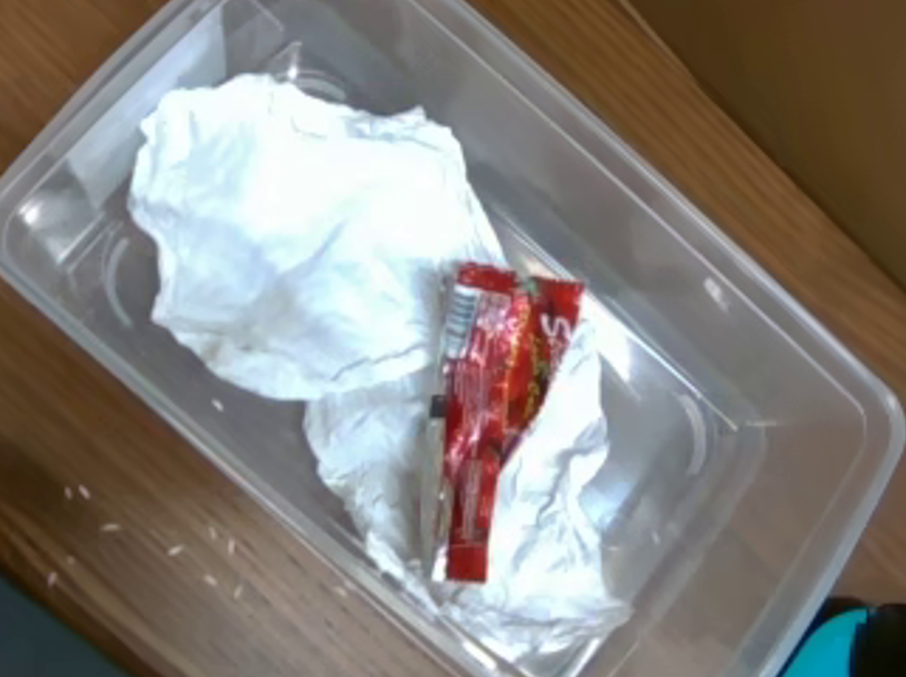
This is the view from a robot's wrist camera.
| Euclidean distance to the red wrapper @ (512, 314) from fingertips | 31.1 centimetres |
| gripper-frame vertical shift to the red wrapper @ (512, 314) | down: 10.4 centimetres |
